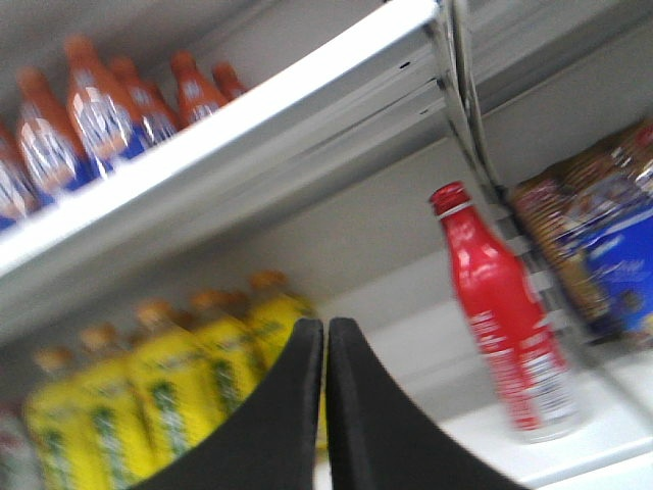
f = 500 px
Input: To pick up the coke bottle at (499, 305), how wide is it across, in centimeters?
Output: 5.1 centimeters.
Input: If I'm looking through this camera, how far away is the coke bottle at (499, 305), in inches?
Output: 14.2 inches.
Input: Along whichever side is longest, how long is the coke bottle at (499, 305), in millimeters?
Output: 180 millimeters.
